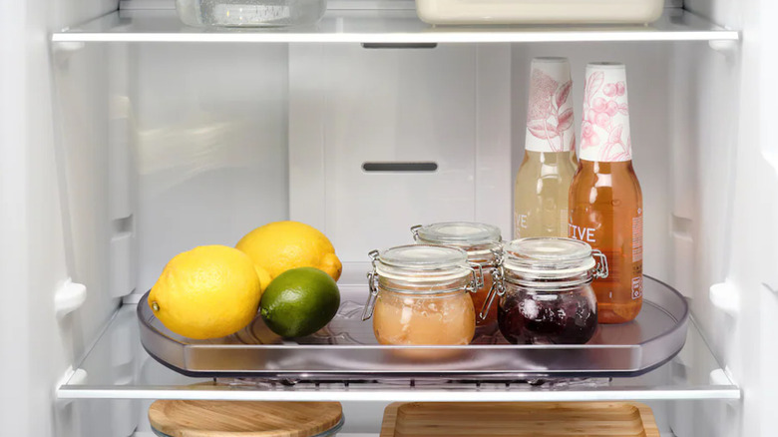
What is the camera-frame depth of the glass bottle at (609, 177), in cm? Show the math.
Opposite edges: (606, 62), (604, 324)
Actual size across the line of sight: about 22.0 cm
Size in the image = sqrt((606 - 604)^2 + (324 - 62)^2) = 262 px
Focal length: about 1690 px
Depth = focal length * actual size / size in the image = 1690 * 22.0 / 262 = 141.9 cm
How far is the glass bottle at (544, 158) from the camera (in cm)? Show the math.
Opposite edges: (560, 57), (537, 237)
Actual size across the line of sight: about 15.8 cm
Size in the image = sqrt((560 - 537)^2 + (237 - 57)^2) = 181 px
Depth = focal length * actual size / size in the image = 1690 * 15.8 / 181 = 147.5 cm
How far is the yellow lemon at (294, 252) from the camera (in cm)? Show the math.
Opposite edges: (235, 246), (334, 250)
Actual size across the line of sight: about 8.8 cm
Size in the image = sqrt((334 - 235)^2 + (250 - 246)^2) = 99 px
Depth = focal length * actual size / size in the image = 1690 * 8.8 / 99 = 150.2 cm
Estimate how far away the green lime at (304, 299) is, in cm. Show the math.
Opposite edges: (259, 303), (340, 303)
Actual size across the line of sight: about 6.7 cm
Size in the image = 340 - 259 = 81 px
Depth = focal length * actual size / size in the image = 1690 * 6.7 / 81 = 139.8 cm
